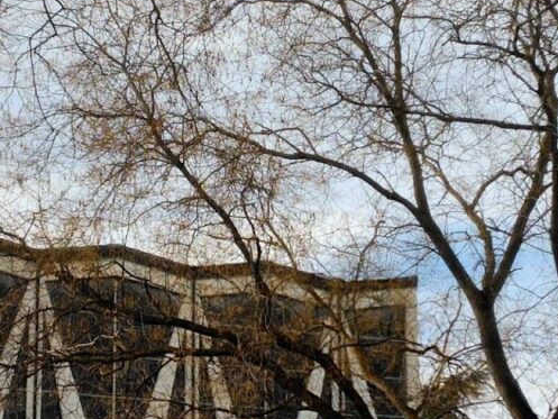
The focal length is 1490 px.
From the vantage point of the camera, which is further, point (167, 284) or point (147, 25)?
point (167, 284)

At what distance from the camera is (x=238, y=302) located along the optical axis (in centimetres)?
1262

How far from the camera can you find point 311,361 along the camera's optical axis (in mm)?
12914

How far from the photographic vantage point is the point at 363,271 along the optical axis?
13.1m

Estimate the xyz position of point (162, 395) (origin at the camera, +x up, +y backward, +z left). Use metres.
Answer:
(-1.71, -13.63, 1.07)

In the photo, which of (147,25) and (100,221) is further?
(100,221)

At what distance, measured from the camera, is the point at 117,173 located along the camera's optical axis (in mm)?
12196

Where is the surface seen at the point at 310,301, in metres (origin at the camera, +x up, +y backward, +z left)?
(-0.82, -13.23, -0.28)

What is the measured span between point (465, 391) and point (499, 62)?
2.99m

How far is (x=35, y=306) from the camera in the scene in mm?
12714

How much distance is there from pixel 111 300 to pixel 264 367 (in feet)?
4.77

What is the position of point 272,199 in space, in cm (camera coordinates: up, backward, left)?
(8, -1225, 6)

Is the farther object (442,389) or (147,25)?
(442,389)

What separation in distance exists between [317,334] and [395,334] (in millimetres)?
874

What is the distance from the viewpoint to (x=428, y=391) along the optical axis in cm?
1330

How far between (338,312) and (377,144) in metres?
1.55

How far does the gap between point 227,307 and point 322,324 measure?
0.87 m

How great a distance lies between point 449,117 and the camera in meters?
12.7

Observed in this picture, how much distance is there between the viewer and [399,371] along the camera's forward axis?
14.3m

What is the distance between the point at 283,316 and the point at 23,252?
232 cm

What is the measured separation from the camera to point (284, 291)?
12702 mm
